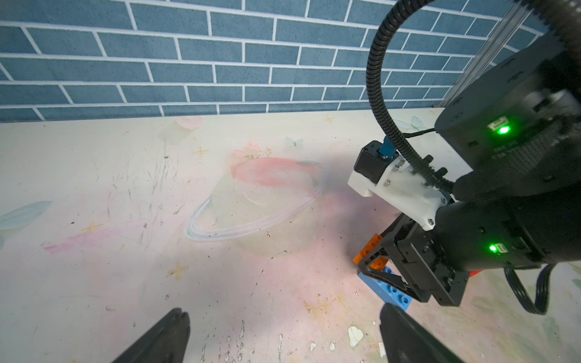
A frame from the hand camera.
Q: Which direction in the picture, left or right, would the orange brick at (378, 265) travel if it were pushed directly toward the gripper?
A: Left.
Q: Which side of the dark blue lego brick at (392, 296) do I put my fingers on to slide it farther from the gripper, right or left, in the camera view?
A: Left.
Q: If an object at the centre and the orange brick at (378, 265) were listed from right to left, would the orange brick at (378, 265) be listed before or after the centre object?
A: Before.
